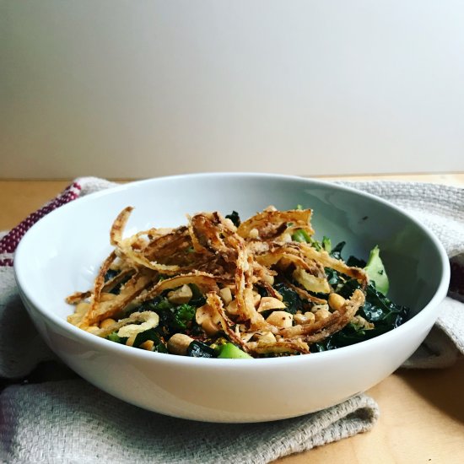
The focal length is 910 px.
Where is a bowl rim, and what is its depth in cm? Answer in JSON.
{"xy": [226, 361], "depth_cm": 35.8}
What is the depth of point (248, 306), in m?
0.416
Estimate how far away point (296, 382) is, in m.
0.364
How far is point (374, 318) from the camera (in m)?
0.440
